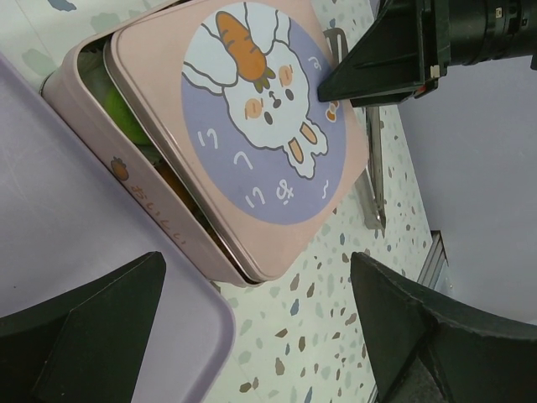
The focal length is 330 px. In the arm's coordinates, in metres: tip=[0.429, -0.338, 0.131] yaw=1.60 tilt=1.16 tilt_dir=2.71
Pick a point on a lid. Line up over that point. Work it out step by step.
Lid: at (219, 77)
Where the gripper would land: (143, 253)
Gap right in the image: about 0.015 m
Gap up in the image: about 0.112 m
Image right, in the arm's axes = (cos(yaw), sin(yaw)) = (cos(1.60), sin(1.60)) = (-0.029, 1.000)
Image up, in the arm's axes = (-sin(yaw), cos(yaw)) = (-1.000, -0.029)
Move = gap right * image right + gap up * image up = 0.015 * (-0.029, 1.000) + 0.112 * (-1.000, -0.029) = (-0.112, 0.012) m
New position = tip + move = (0.429, -0.338) + (-0.112, 0.012) = (0.317, -0.326) m
Distance to move = sqrt((-0.112)^2 + 0.012^2) = 0.113 m
Lined up already (within 0.02 m)? 0.113 >= 0.02, so no
